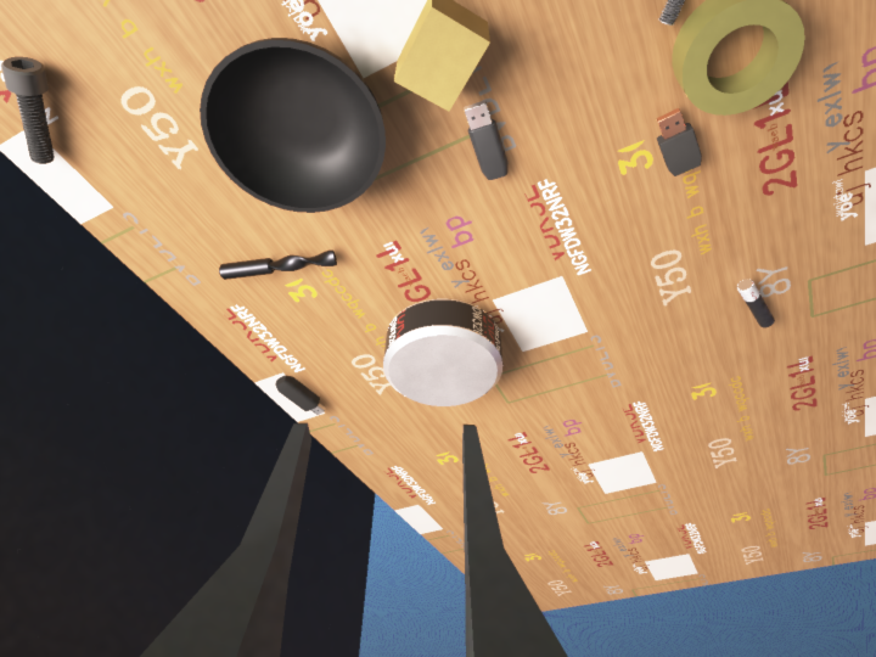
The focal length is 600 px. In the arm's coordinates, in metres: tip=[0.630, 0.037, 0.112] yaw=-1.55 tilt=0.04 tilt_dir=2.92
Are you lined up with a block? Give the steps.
Block: pixel (442, 51)
Where the gripper would land: (418, 84)
Gap right in the image ≈ 0.011 m
Gap up in the image ≈ 0.016 m
Image right, in the arm's axes = (cos(yaw), sin(yaw)) = (cos(-1.55), sin(-1.55)) = (0.021, -1.000)
Image up, in the arm's axes = (-sin(yaw), cos(yaw)) = (1.000, 0.021)
Move = gap right × image right + gap up × image up = 0.011 × (0.021, -1.000) + 0.016 × (1.000, 0.021) = (0.016, -0.011) m
Target = tip + move = (0.630, 0.037) + (0.016, -0.011) = (0.646, 0.026) m
Length of the move = √(0.016² + (-0.011)²) = 0.019 m
Lined up (within 0.02 m)? 0.019 < 0.02, so yes
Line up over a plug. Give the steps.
Plug: pixel (486, 141)
Where the gripper would land: (418, 84)
Gap right in the image ≈ 0.035 m
Gap up in the image ≈ -0.039 m
Image right, in the arm's axes = (cos(yaw), sin(yaw)) = (cos(-1.55), sin(-1.55)) = (0.021, -1.000)
Image up, in the arm's axes = (-sin(yaw), cos(yaw)) = (1.000, 0.021)
Move = gap right × image right + gap up × image up = 0.035 × (0.021, -1.000) + (-0.039) × (1.000, 0.021) = (-0.038, -0.036) m
Target = tip + move = (0.630, 0.037) + (-0.038, -0.036) = (0.592, 0.001) m
Length of the move = √((-0.038)² + (-0.036)²) = 0.052 m
Lined up already (within 0.02 m)? 0.052 ≥ 0.02, so no
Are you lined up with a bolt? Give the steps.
Bolt: pixel (31, 104)
Where the gripper would land: (418, 84)
Gap right in the image ≈ -0.202 m
Gap up in the image ≈ -0.018 m
Image right, in the arm's axes = (cos(yaw), sin(yaw)) = (cos(-1.55), sin(-1.55)) = (0.021, -1.000)
Image up, in the arm's axes = (-sin(yaw), cos(yaw)) = (1.000, 0.021)
Move = gap right × image right + gap up × image up = -0.202 × (0.021, -1.000) + (-0.018) × (1.000, 0.021) = (-0.022, 0.202) m
Target = tip + move = (0.630, 0.037) + (-0.022, 0.202) = (0.608, 0.239) m
Length of the move = √((-0.022)² + 0.202²) = 0.203 m
Lined up (within 0.02 m)? 0.203 ≥ 0.02, so no
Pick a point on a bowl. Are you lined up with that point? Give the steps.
Bowl: pixel (293, 125)
Where the gripper would land: (418, 84)
Gap right in the image ≈ -0.070 m
Gap up in the image ≈ -0.033 m
Image right, in the arm's axes = (cos(yaw), sin(yaw)) = (cos(-1.55), sin(-1.55)) = (0.021, -1.000)
Image up, in the arm's axes = (-sin(yaw), cos(yaw)) = (1.000, 0.021)
Move = gap right × image right + gap up × image up = -0.070 × (0.021, -1.000) + (-0.033) × (1.000, 0.021) = (-0.034, 0.069) m
Target = tip + move = (0.630, 0.037) + (-0.034, 0.069) = (0.596, 0.106) m
Length of the move = √((-0.034)² + 0.069²) = 0.077 m
Lined up (within 0.02 m)? 0.077 ≥ 0.02, so no
